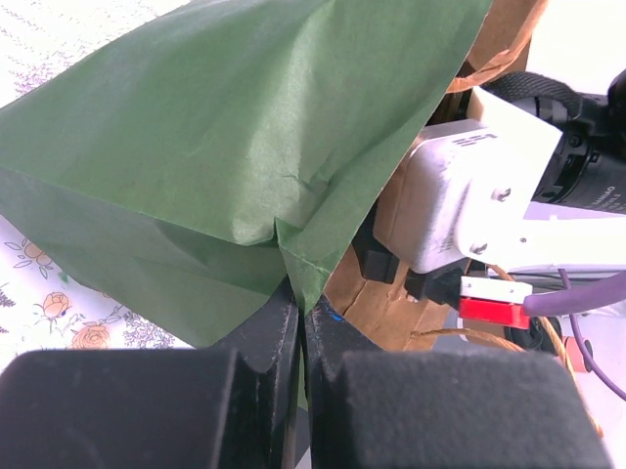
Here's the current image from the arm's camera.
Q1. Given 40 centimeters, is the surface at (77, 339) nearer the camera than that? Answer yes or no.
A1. yes

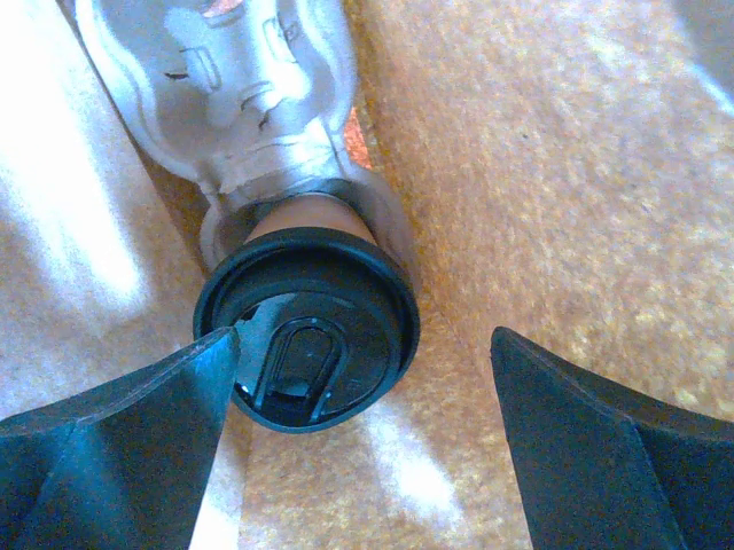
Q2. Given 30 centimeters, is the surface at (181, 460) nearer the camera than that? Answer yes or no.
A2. yes

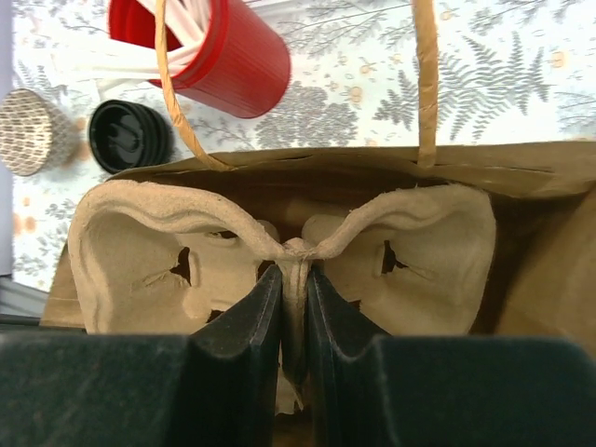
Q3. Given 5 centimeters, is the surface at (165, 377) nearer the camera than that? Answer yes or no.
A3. yes

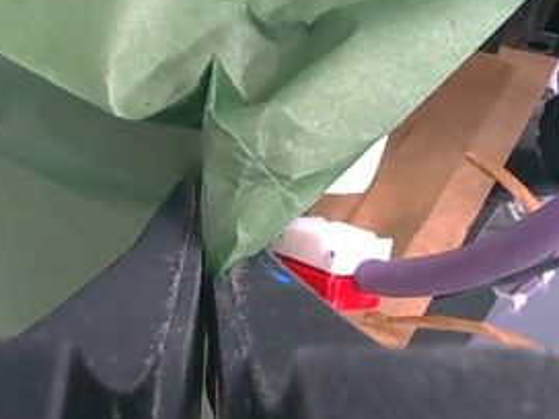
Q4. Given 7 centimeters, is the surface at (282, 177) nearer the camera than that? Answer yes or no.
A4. no

